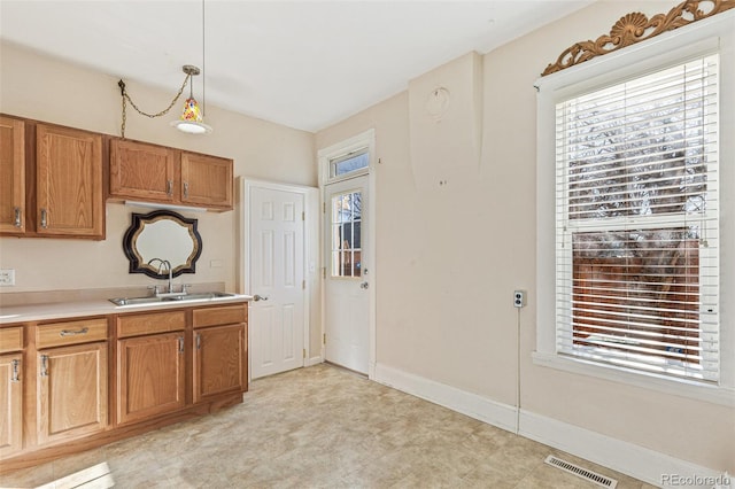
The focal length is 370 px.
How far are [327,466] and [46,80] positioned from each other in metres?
3.48

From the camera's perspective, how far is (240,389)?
3.15m

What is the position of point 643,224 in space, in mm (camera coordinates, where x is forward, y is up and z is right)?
(2131, 117, 1612)

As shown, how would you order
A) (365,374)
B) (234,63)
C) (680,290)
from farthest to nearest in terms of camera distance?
1. (365,374)
2. (234,63)
3. (680,290)

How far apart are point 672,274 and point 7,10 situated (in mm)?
4308

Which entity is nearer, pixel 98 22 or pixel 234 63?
pixel 98 22

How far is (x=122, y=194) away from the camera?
287cm

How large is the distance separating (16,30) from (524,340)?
4118 millimetres

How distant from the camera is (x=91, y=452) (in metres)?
2.41

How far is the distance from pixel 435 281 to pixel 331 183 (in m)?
1.83

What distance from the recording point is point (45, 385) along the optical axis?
7.52 ft

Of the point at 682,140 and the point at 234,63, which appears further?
the point at 234,63

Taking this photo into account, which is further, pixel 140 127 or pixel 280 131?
pixel 280 131

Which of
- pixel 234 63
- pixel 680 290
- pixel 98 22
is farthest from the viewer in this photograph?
pixel 234 63

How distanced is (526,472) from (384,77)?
3125 millimetres

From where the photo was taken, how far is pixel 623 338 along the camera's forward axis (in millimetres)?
2225

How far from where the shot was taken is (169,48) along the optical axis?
272 centimetres

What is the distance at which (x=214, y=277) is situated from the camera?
3.67 meters

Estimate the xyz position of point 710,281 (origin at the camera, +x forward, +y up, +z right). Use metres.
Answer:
(1.90, -0.19, 1.78)

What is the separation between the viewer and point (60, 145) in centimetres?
259

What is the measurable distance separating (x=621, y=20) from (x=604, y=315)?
5.85 ft

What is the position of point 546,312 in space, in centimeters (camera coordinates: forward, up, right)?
(249, -47, 122)

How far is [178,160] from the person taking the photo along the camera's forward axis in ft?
10.3
